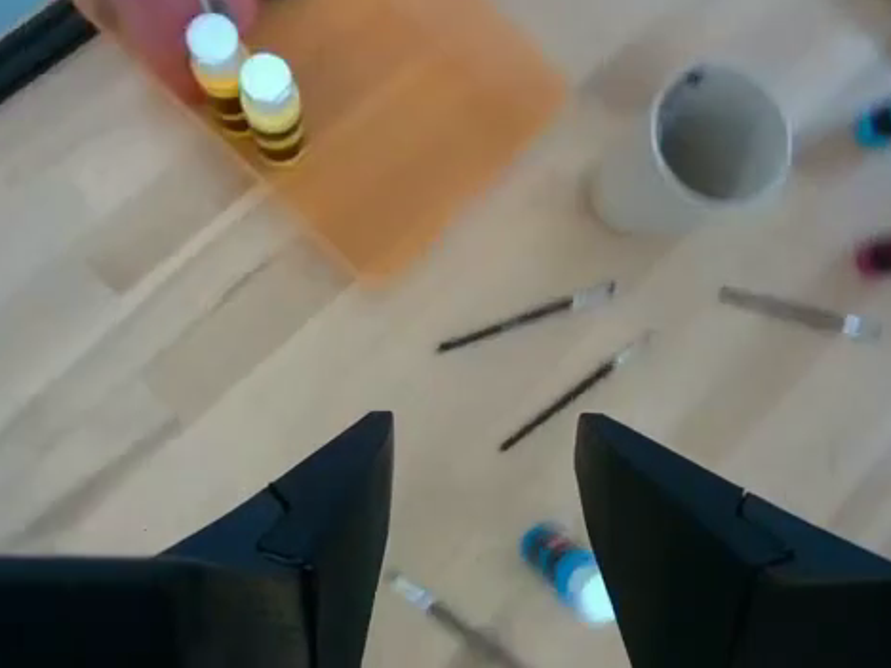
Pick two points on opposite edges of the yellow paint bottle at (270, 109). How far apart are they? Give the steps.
True size ~ 3.1 cm
Edges: (248, 117), (300, 100)
Size in the image = sqrt((300 - 248)**2 + (117 - 100)**2) = 55 px
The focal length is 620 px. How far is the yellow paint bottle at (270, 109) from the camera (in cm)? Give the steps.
Depth = focal length * true size / size in the image = 620 * 3.1 / 55 = 34.9 cm
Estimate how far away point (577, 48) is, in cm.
46.6
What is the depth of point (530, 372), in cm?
44.2
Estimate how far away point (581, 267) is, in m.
0.454
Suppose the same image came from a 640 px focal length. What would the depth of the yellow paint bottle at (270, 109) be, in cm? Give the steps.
Depth = focal length * true size / size in the image = 640 * 3.1 / 55 = 36.1 cm
